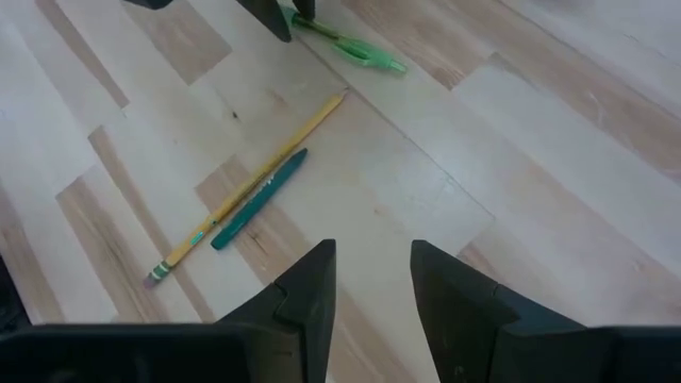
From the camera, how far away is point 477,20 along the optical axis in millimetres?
249

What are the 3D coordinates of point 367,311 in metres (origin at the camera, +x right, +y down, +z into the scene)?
(0.015, 0.069, 0.206)

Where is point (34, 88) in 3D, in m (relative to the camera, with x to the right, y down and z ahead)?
(-0.266, -0.091, 0.297)

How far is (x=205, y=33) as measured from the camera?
0.28 meters

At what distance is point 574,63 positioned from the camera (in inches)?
9.01

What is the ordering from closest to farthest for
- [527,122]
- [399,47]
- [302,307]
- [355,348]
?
[302,307]
[355,348]
[527,122]
[399,47]

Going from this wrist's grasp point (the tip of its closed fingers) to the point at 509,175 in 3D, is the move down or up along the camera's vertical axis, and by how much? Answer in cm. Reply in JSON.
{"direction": "up", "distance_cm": 3.1}

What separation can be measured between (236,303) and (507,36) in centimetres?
25.8

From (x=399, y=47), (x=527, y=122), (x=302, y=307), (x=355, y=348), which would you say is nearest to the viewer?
(x=302, y=307)

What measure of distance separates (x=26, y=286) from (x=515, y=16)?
399 mm

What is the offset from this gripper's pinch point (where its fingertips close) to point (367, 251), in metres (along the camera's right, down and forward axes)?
(0.006, 0.017, 0.106)

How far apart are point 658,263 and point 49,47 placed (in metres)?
0.48

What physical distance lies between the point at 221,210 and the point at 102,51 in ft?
0.63

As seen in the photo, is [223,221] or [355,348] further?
[223,221]

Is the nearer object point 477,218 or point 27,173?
point 477,218

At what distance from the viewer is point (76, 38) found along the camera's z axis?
306 mm

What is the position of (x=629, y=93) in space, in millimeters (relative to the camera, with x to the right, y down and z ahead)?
(183, -64, 218)

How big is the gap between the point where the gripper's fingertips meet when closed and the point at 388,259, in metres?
0.11

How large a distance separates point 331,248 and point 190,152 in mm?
194

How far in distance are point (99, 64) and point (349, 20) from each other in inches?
8.51

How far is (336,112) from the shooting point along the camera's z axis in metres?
0.25

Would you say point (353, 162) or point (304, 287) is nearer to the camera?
point (304, 287)

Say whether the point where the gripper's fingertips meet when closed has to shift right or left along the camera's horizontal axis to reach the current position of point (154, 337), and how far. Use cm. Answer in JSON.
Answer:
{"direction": "left", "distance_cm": 3.0}

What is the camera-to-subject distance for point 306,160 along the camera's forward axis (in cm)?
23.9

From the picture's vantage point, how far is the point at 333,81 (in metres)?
0.25

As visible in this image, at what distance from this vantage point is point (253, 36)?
27.6cm

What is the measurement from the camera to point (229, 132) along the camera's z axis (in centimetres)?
25.5
